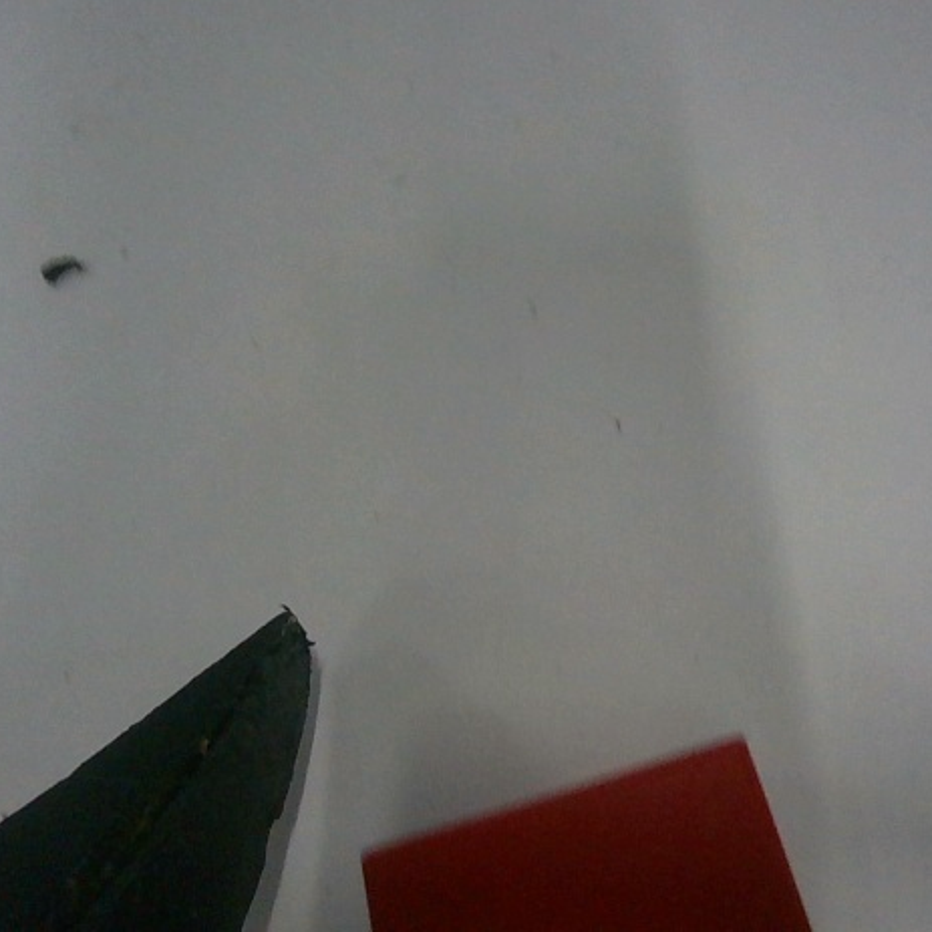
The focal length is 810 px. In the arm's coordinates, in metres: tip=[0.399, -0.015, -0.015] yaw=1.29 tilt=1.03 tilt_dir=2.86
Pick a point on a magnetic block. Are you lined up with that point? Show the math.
Magnetic block: pixel (586, 854)
Where the gripper would land if it went straight down: (640, 662)
Gap right in the image ≈ -0.006 m
Gap up in the image ≈ -0.025 m
Image right, in the arm's axes = (cos(yaw), sin(yaw)) = (cos(1.29), sin(1.29)) = (0.277, 0.961)
Image up, in the arm's axes = (-sin(yaw), cos(yaw)) = (-0.961, 0.277)
Move = gap right * image right + gap up * image up = -0.006 * (0.277, 0.961) + (-0.025) * (-0.961, 0.277) = (0.022, -0.013) m
New position = tip + move = (0.399, -0.015) + (0.022, -0.013) = (0.421, -0.028) m
Distance to move = sqrt(0.022^2 + (-0.013)^2) = 0.026 m
Lined up (within 0.02 m)? 0.026 >= 0.02, so no
